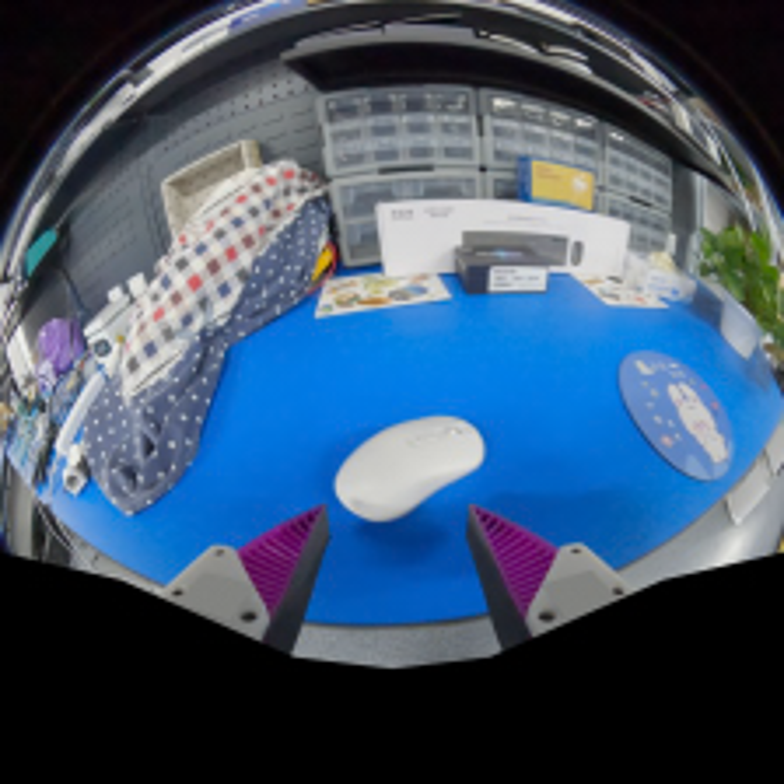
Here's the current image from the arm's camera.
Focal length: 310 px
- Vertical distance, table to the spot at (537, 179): 0.19 m
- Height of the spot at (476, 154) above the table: 0.23 m
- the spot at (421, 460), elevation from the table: 0.03 m
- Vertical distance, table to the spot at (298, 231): 0.12 m
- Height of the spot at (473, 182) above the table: 0.17 m
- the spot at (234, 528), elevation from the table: 0.00 m
